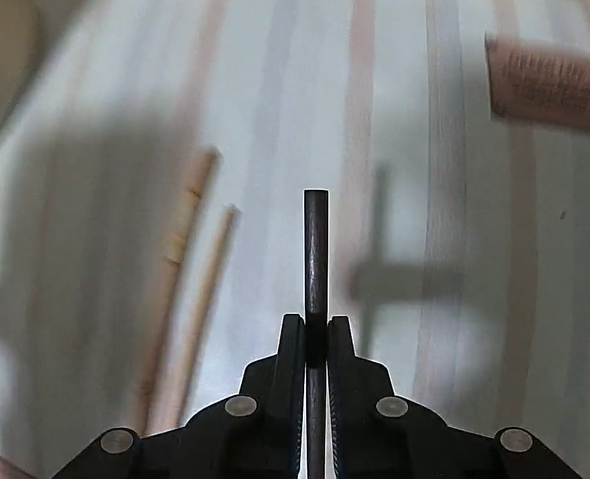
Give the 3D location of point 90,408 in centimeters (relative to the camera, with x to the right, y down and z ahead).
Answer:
(-10.6, 8.7, 17.5)

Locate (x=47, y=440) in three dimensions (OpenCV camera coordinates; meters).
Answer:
(-0.142, 0.115, 0.178)

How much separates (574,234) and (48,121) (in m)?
0.282

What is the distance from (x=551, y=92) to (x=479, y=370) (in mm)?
135

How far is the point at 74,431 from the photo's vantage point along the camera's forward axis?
0.176 m

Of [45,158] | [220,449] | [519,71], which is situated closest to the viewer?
[220,449]

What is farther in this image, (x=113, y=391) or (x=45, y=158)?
(x=45, y=158)

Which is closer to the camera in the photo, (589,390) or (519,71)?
(589,390)

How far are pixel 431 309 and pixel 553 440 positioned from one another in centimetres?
9.1

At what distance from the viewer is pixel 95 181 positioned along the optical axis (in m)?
0.188

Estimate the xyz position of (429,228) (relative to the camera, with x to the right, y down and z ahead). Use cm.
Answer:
(5.5, -0.4, 16.1)

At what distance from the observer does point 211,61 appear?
0.609 ft

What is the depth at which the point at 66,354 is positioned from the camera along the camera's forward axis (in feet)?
0.593

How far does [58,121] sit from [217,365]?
0.528 ft

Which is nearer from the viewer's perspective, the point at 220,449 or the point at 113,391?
the point at 220,449

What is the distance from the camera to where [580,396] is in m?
0.141

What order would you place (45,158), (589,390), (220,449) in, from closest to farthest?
(220,449) < (589,390) < (45,158)

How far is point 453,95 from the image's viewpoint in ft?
0.542

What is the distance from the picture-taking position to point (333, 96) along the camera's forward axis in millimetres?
174

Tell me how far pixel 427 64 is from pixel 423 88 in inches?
0.54

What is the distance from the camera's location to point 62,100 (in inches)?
7.82

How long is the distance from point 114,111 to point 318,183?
0.116 meters

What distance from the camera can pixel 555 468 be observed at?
52mm
